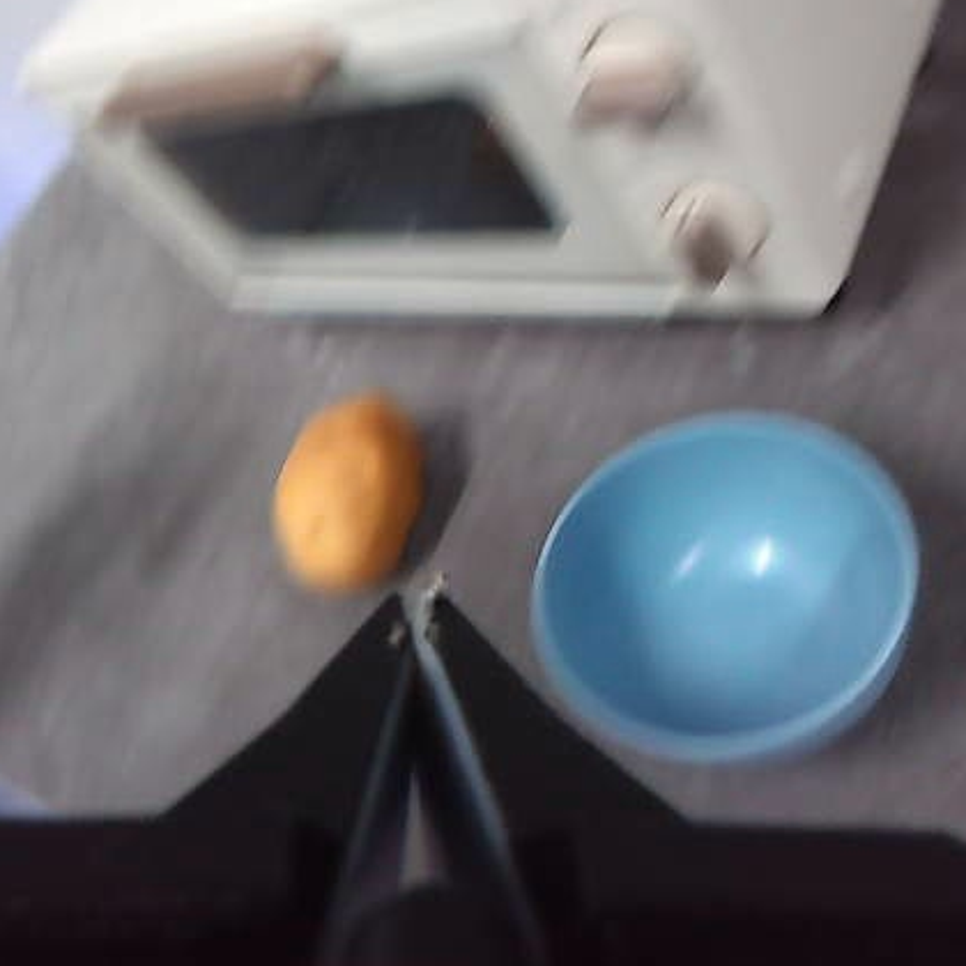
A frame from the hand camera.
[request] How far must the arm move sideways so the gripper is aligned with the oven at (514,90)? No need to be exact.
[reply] 36 mm to the right
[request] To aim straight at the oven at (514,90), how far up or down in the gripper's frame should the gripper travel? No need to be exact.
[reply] 48 mm up
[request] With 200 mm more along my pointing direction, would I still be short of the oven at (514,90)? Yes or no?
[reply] Yes
